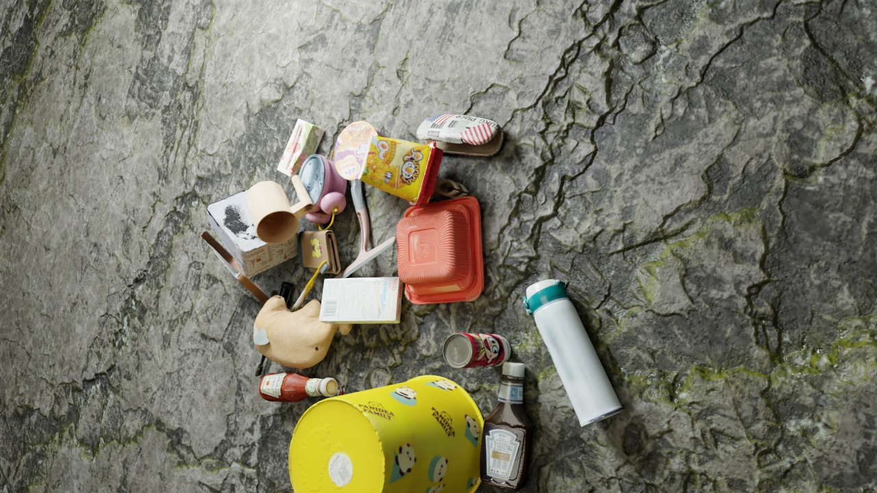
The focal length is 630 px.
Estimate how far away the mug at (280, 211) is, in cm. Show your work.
Edge pixels: (267, 180), (284, 241)
True span ~ 12.6 cm
Span in the image = sqrt((284 - 267)**2 + (241 - 180)**2) = 63 px
Distance = focal length * true span / span in the image = 630 * 12.6 / 63 = 126.0 cm
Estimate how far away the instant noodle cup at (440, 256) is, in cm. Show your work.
Edge pixels: (446, 199), (445, 303)
True span ~ 18.2 cm
Span in the image = sqrt((446 - 445)**2 + (303 - 199)**2) = 104 px
Distance = focal length * true span / span in the image = 630 * 18.2 / 104 = 110.2 cm
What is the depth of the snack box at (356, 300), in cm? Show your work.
Edge pixels: (321, 300), (401, 300)
True span ~ 15.0 cm
Span in the image = 401 - 321 = 80 px
Distance = focal length * true span / span in the image = 630 * 15.0 / 80 = 118.1 cm
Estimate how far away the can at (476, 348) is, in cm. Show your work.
Edge pixels: (442, 351), (511, 351)
True span ~ 10.9 cm
Span in the image = 511 - 442 = 69 px
Distance = focal length * true span / span in the image = 630 * 10.9 / 69 = 99.5 cm
